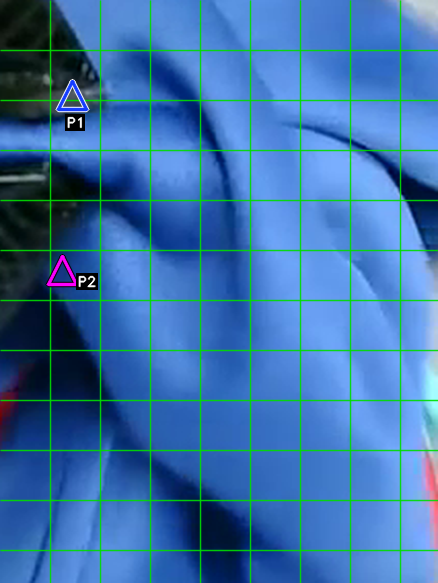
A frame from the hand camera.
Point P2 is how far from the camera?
0.140 m
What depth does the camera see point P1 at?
0.124 m
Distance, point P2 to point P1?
0.029 m
